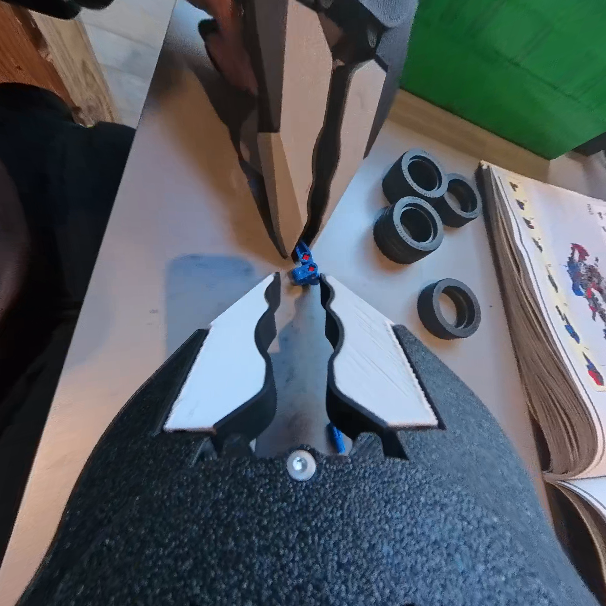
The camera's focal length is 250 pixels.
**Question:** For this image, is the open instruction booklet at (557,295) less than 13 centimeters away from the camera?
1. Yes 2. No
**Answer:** 2. No

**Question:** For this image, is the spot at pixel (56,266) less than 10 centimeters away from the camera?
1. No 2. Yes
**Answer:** 1. No

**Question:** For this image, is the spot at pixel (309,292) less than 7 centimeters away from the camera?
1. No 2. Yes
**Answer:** 1. No

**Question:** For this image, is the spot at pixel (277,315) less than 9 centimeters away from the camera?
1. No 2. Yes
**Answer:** 1. No

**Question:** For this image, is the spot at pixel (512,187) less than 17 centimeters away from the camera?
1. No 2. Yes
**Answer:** 1. No

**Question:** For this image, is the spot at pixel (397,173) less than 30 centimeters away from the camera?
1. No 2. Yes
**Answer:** 2. Yes

